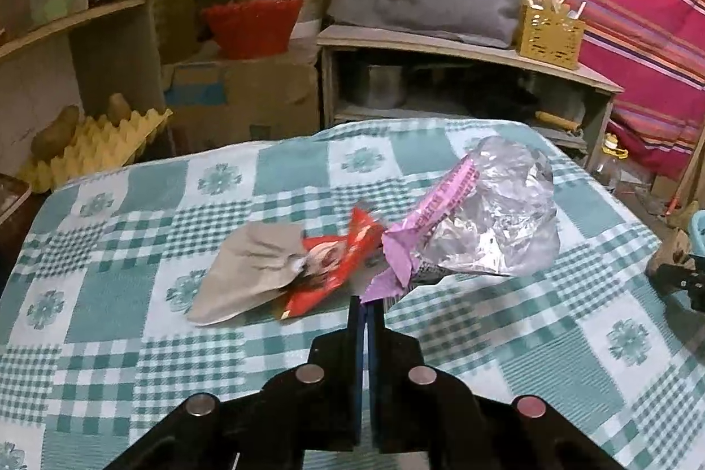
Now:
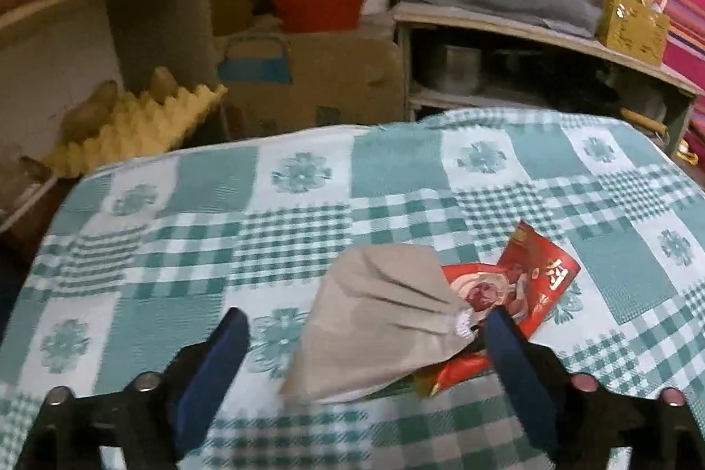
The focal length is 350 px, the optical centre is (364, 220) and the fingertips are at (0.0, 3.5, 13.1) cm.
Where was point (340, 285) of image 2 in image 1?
[230, 249]
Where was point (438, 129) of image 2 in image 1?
[326, 140]
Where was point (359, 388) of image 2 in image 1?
[233, 310]
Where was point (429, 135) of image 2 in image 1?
[319, 145]
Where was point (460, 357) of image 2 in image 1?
[299, 288]
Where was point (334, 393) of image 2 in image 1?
[218, 314]
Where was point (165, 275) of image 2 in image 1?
[119, 254]
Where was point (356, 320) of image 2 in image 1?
[238, 269]
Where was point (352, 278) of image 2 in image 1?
[238, 244]
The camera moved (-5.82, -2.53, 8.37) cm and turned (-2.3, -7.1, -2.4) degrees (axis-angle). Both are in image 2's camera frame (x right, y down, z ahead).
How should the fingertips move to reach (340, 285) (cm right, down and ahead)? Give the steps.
Match in image 1: (230, 249)
Lens distortion: too large to triangulate
Estimated depth ~ 17.5 cm
Right of the camera = (x - centre x) * depth / focal length = (340 - 364) * 17.5 / 350 = -1.2 cm
Down from the camera = (y - centre y) * depth / focal length = (285 - 220) * 17.5 / 350 = 3.2 cm
From the fingertips = (right, down, depth) - fingertips = (-1.2, 3.2, 17.5) - (0.0, 3.5, 13.1) = (-1.2, -0.3, 4.4) cm
Between the fingers? no
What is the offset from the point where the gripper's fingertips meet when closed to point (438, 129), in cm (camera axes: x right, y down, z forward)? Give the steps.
Match in image 1: (326, 140)
Lens distortion: small
Without the rotation = (326, 140) rotated by (2.3, 7.1, 2.4) degrees = (373, 125)
Shift in x = 373 - 438 = -65 px
Pixels from centre = 373 - 364 = 9 px
Depth = (focal length * move right - pixels from centre * move ahead) / shift = (350 * (-5.82) - 9 * 8.37) / (-65) = (-2037 - 75.33) / (-65) = -2112.33 / (-65) = 32.5 cm
Right of the camera ~ 7.1 cm
Down from the camera ~ -8.8 cm
From the fingertips = (right, down, depth) - fingertips = (7.1, -8.8, 32.5) - (0.0, 3.5, 13.1) = (7.1, -12.3, 19.4) cm
Between the fingers? no
